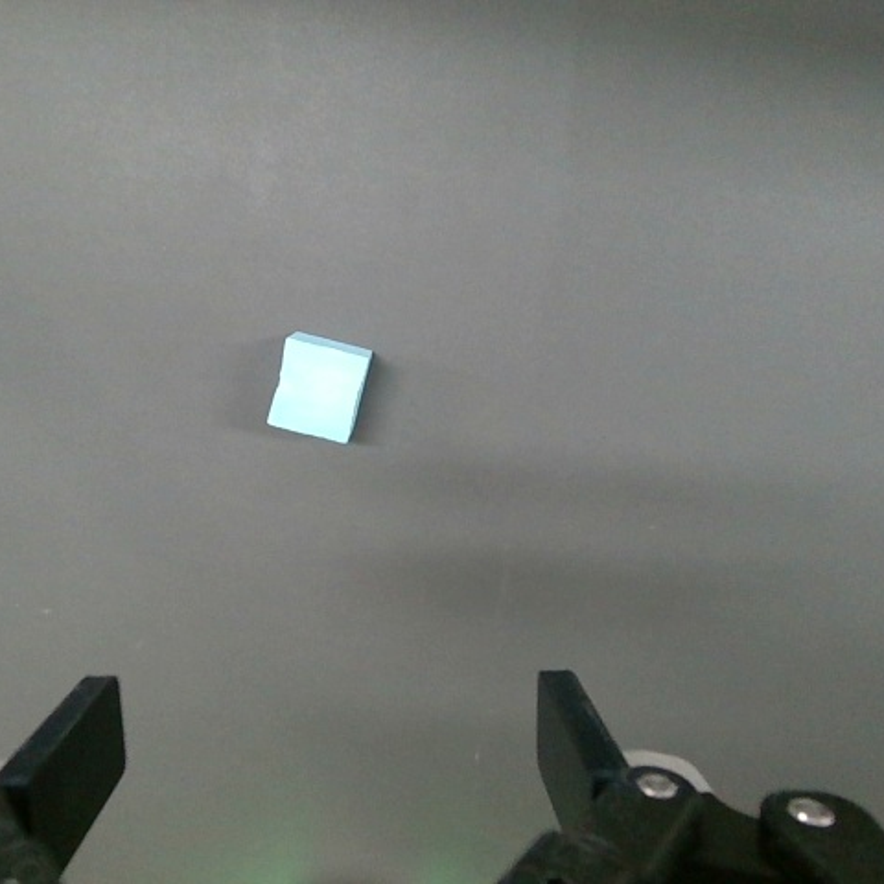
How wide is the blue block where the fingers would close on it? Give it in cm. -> 5 cm wide.
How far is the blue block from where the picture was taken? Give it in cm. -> Maybe 48 cm.
